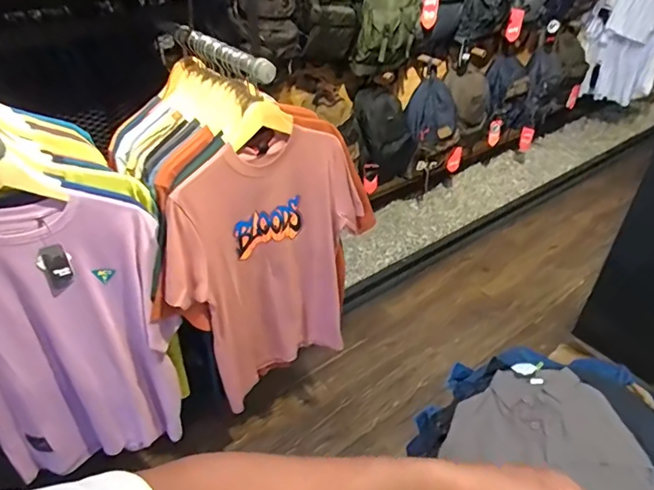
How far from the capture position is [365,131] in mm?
1973

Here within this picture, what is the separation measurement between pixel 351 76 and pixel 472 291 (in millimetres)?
1075

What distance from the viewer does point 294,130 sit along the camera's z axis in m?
1.028

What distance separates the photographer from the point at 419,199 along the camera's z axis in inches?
102.18

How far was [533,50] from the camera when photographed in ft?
8.394

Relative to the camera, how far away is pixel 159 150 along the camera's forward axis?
1007 millimetres

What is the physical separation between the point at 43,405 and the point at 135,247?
0.467 m

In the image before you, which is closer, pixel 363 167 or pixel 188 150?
pixel 188 150

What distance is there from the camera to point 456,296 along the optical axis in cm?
216.6

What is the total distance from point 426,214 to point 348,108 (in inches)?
33.46

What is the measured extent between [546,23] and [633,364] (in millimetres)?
1632

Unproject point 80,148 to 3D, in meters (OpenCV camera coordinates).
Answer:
(-0.548, -0.216, 1.069)

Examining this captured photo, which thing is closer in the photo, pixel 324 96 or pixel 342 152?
pixel 342 152

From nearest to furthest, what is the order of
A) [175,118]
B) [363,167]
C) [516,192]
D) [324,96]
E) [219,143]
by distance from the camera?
[219,143]
[175,118]
[324,96]
[363,167]
[516,192]

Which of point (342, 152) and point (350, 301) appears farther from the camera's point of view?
point (350, 301)

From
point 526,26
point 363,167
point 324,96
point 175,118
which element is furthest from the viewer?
point 526,26

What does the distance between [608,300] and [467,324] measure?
54.3 centimetres

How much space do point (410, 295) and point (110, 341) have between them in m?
1.369

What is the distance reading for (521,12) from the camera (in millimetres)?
2107

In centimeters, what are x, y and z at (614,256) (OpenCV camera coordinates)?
(100.8, 4.0, 170.7)

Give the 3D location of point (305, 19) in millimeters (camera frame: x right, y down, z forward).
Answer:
(-68, -709, 1518)

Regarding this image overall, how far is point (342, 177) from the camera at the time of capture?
1.169 meters

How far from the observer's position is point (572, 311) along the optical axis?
2099 mm
